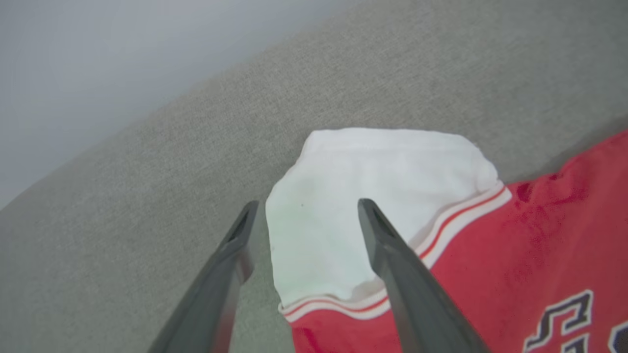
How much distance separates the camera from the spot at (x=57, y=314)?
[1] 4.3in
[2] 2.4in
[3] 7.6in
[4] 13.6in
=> 3
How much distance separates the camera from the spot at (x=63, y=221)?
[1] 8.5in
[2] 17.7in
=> 1
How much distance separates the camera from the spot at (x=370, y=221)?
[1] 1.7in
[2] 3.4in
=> 2
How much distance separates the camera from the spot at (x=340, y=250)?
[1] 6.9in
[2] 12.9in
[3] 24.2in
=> 1
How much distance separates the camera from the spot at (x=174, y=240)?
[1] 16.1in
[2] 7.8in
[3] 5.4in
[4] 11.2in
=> 2
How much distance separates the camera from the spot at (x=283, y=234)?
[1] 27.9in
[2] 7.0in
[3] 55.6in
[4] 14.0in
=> 2
